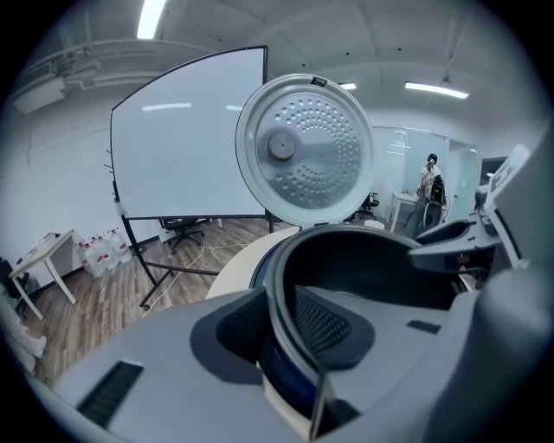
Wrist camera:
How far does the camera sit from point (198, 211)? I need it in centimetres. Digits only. 65.0
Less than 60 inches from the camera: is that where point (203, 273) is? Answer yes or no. Yes
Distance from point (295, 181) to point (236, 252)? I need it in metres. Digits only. 1.760
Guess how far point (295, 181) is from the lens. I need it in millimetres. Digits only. 205
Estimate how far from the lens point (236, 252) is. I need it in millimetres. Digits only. 1787
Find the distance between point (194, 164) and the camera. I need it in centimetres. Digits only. 55.1
